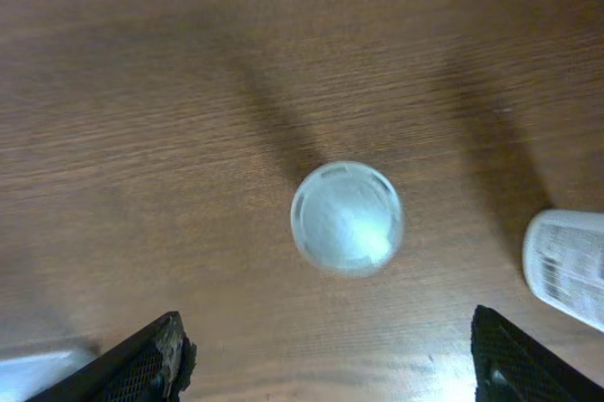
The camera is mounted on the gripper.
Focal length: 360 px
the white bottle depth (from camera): 18 centimetres
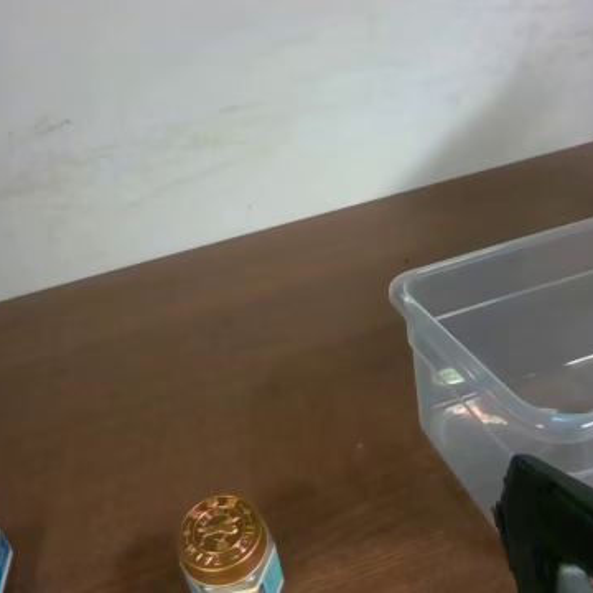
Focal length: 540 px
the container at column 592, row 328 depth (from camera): 34 centimetres
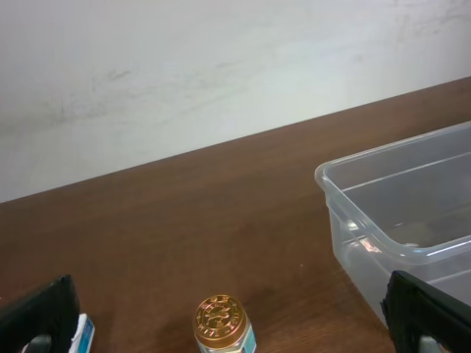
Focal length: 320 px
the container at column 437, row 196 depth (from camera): 34 centimetres
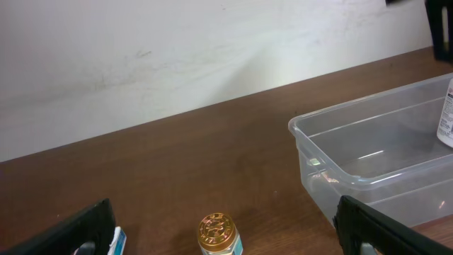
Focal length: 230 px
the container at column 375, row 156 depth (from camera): 34 centimetres
